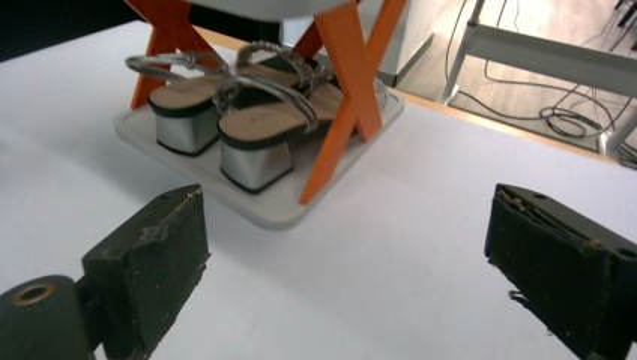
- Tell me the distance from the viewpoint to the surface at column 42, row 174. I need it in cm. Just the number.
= 29.8
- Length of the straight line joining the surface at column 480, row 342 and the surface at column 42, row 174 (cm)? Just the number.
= 38.5
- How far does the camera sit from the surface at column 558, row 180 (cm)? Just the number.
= 32.7
